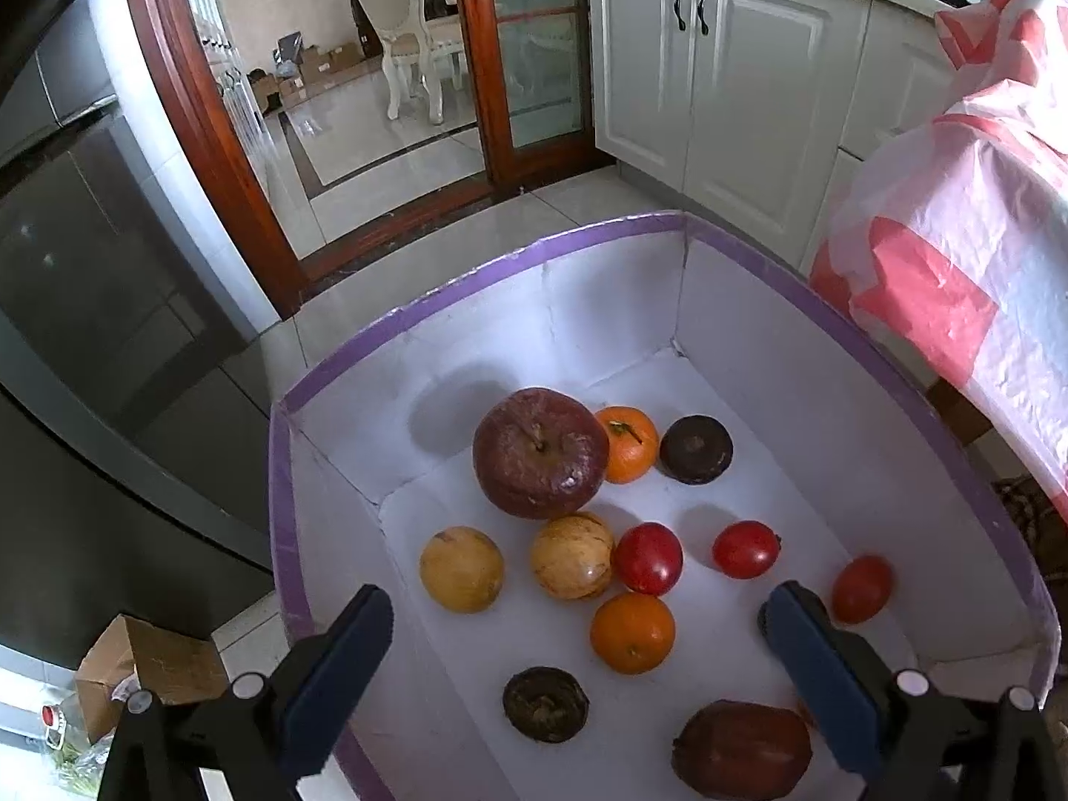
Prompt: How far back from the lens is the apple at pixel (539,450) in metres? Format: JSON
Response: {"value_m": 0.196}

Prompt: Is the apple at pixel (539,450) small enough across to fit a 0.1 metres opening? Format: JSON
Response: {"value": true}

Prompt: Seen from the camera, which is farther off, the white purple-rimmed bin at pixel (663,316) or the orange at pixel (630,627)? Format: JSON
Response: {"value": "white purple-rimmed bin"}

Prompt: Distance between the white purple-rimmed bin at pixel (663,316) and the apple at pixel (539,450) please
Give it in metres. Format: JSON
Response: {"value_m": 0.143}

